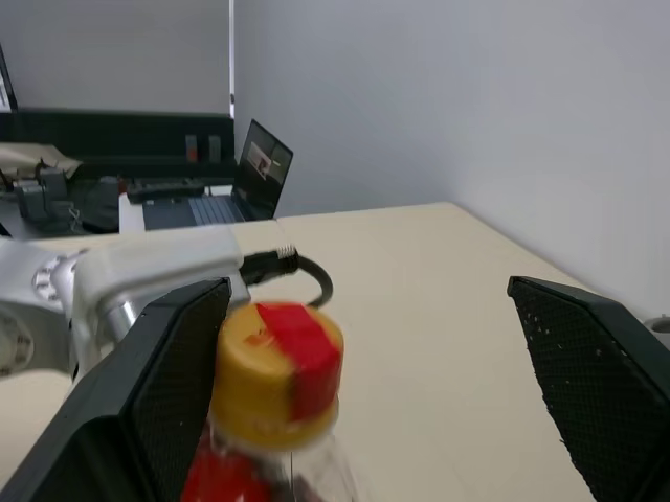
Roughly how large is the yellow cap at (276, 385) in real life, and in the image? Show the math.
Physical size ≈ 3.1 cm
Endpoints: (269, 450), (286, 302)
Size in pixels = √((286 − 269)² + (450 − 302)²) = 149 px
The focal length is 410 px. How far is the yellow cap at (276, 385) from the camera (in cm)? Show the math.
Depth = focal length × physical size / size in pixels = 410 × 3.1 / 149 = 8.5 cm
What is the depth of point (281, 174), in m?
0.823
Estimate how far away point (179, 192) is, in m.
0.963
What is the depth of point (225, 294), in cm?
9.8
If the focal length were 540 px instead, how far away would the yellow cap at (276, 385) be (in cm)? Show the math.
Depth = focal length × physical size / size in pixels = 540 × 3.1 / 149 = 11.2 cm
